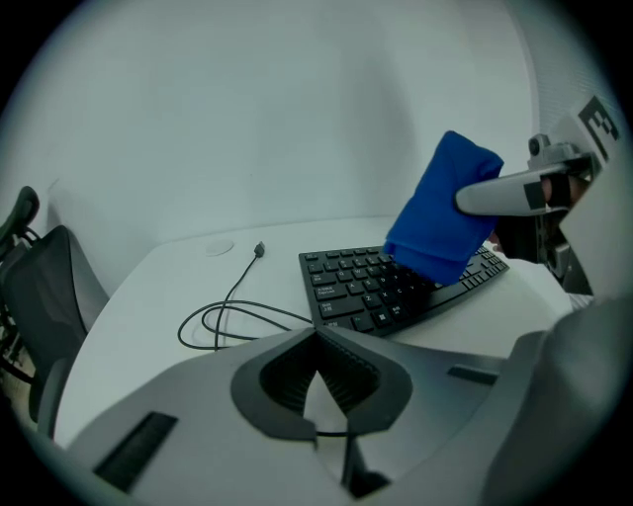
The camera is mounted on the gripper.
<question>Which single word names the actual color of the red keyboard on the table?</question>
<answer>Black.</answer>
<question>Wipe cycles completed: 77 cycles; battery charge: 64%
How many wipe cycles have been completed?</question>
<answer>77 cycles.</answer>
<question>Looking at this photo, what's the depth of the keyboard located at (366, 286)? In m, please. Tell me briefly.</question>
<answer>0.160 m, roughly.</answer>
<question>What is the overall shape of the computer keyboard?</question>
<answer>The keyboard is broadly rectangular.</answer>
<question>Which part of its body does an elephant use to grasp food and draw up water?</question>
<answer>An elephant uses its trunk to grasp food and draw up water.</answer>
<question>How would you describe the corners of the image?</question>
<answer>Dark and vignetted.</answer>
